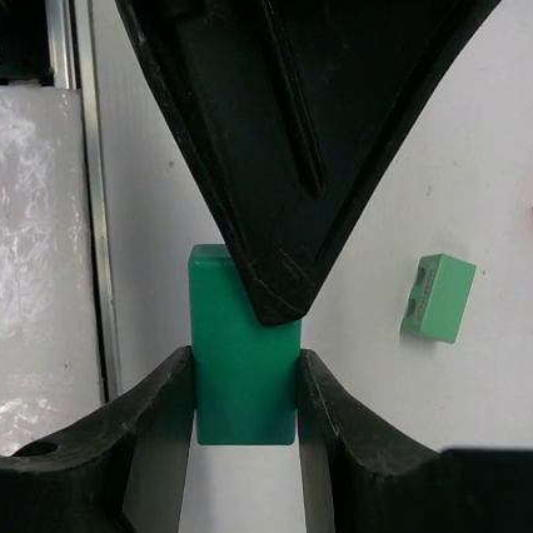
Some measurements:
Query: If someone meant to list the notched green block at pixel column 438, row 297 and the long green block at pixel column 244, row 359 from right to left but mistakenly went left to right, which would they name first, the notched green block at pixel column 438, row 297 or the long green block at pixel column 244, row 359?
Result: the long green block
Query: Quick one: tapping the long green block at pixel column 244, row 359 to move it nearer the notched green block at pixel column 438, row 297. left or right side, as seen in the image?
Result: left
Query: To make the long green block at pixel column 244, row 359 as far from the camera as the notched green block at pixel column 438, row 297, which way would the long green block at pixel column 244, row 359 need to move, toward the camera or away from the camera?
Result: away from the camera
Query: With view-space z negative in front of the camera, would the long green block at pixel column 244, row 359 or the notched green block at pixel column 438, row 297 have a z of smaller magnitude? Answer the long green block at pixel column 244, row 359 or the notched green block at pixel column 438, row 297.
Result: the long green block
